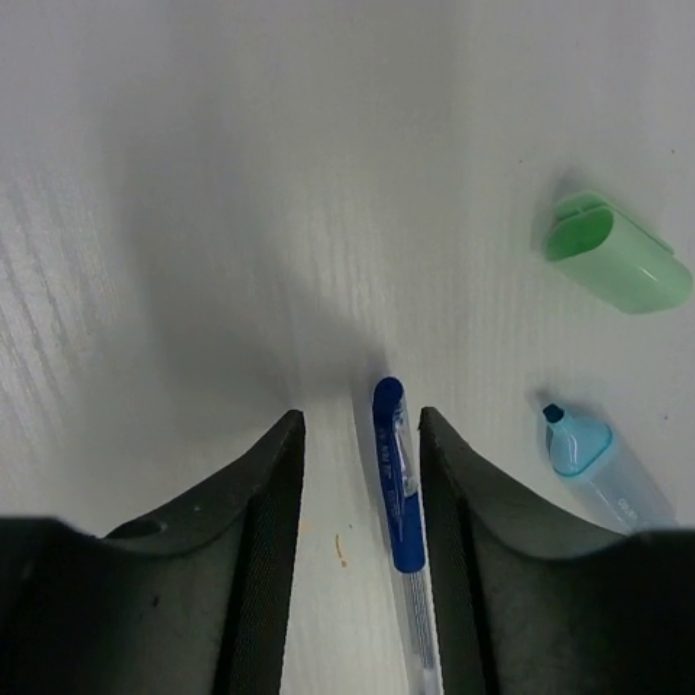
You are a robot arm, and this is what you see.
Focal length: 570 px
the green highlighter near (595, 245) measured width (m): 0.022
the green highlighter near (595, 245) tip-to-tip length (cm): 4.4
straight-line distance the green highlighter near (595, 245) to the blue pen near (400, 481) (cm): 8.4
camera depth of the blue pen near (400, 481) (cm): 16.5
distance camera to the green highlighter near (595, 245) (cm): 14.7
